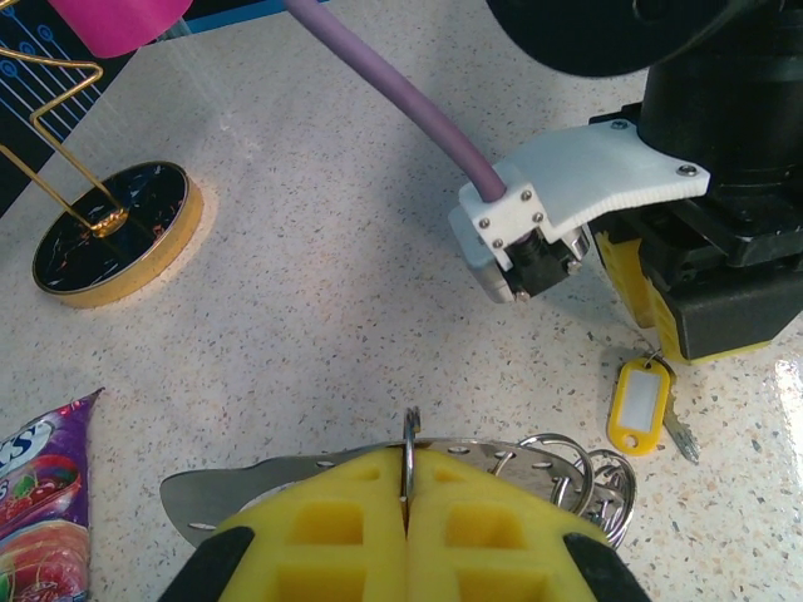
Prompt: The yellow tag right of the gripper? Yes or no?
Response: yes

Prompt: The purple snack packet right of the gripper? Yes or no?
Response: no

Prompt: How far must you still advance to be level with the purple snack packet?
Response: Along the tool axis, the purple snack packet sits beyond the tool tip by 13.9 cm.

Prompt: Along the gripper's pointing direction, how far is the fingertip plane from the yellow tag?
Response: Ignoring sideways offset, the yellow tag is ahead of the fingertips along the approach axis by 12.6 cm.

